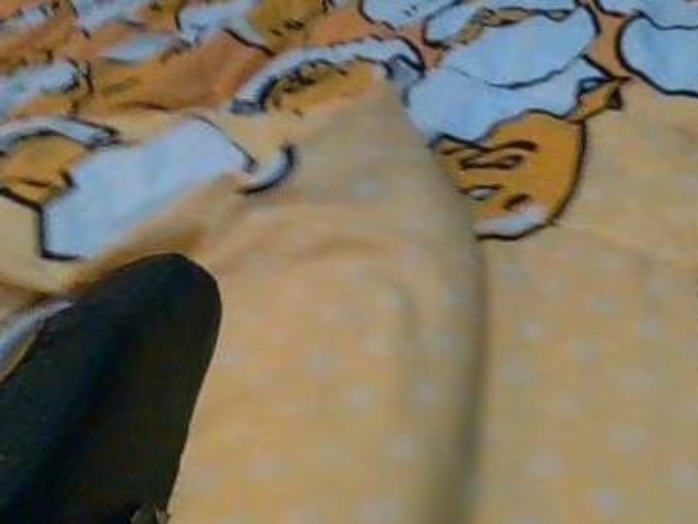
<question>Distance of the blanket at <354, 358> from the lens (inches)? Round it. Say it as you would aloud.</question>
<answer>twelve inches</answer>
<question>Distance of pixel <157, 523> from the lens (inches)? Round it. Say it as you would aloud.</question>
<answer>three inches</answer>
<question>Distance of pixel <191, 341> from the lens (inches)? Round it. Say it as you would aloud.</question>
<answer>four inches</answer>
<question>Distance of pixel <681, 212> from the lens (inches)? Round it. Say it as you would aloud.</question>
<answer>fifteen inches</answer>
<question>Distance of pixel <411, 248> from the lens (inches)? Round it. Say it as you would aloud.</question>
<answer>fourteen inches</answer>
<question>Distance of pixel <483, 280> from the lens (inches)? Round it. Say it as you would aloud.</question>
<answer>fifteen inches</answer>
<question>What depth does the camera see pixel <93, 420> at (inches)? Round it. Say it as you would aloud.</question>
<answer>three inches</answer>
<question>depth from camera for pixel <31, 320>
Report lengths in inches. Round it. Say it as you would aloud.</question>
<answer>sixteen inches</answer>
